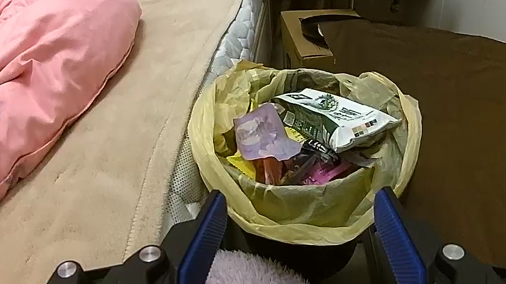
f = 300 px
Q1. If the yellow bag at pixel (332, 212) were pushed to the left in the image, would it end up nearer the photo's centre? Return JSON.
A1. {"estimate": "yes"}

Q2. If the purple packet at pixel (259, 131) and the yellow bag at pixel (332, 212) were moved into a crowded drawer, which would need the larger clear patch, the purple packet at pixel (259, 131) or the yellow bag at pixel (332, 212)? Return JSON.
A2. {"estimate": "the yellow bag"}

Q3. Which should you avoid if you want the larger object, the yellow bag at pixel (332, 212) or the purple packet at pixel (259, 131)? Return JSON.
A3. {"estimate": "the purple packet"}

